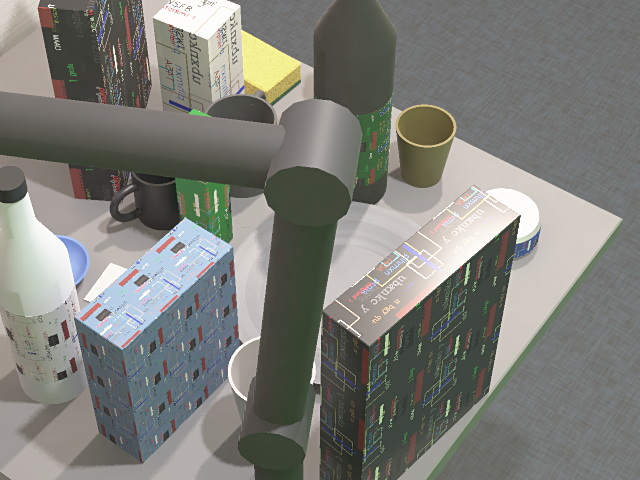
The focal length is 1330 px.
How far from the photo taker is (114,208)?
4.893 ft

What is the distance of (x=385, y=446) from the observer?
1.247m

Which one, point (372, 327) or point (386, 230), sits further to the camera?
point (386, 230)

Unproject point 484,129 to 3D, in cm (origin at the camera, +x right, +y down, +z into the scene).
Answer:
(32.9, -22.1, 266.7)

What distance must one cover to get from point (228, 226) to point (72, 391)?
0.862ft

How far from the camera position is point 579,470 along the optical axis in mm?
2159

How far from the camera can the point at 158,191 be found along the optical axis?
1487mm

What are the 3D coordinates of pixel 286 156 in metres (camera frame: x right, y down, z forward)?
(-0.022, -0.054, 0.862)

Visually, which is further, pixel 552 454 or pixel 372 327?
pixel 552 454

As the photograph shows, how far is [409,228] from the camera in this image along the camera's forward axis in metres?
1.519

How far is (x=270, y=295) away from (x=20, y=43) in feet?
2.919

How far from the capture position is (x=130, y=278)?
1.241 metres

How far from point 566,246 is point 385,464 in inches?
15.44

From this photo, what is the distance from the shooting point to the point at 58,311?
1279mm

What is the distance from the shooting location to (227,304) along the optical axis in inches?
51.88

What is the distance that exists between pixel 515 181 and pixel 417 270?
48.5cm

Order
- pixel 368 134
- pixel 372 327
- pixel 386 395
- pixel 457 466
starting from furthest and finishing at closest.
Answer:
1. pixel 457 466
2. pixel 368 134
3. pixel 386 395
4. pixel 372 327
